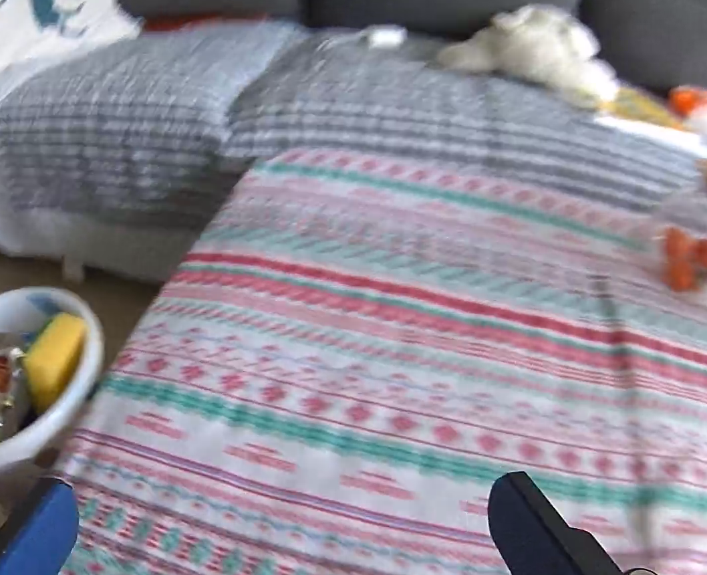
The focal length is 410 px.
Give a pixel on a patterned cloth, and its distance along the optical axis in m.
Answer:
[420,415], 0.290 m

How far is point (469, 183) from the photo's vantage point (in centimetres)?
50.5

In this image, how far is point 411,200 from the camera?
478 mm

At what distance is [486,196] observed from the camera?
49.2cm

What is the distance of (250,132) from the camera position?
1.853 ft

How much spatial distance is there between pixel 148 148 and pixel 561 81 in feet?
2.040

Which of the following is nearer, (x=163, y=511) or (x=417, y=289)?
(x=163, y=511)

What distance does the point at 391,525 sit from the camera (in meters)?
0.233

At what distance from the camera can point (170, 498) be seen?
0.229 metres

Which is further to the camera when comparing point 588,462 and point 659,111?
point 659,111

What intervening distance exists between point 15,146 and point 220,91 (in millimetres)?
355

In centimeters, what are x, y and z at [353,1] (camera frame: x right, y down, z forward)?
(1.8, -60.1, 87.8)

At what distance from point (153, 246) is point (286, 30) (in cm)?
55.6

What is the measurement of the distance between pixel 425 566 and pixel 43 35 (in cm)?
99.3

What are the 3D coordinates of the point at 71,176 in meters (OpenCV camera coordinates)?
(-0.427, -0.180, 0.633)

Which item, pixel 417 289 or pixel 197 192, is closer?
pixel 417 289

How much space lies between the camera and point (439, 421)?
0.289 metres

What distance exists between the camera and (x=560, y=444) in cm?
28.0
